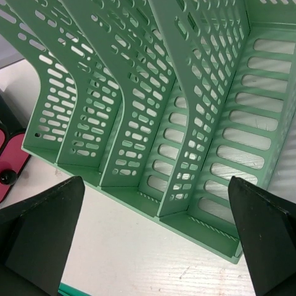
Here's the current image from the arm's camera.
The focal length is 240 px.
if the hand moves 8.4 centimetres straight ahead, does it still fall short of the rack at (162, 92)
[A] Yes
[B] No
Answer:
A
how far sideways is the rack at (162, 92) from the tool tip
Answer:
right: 1.0 centimetres
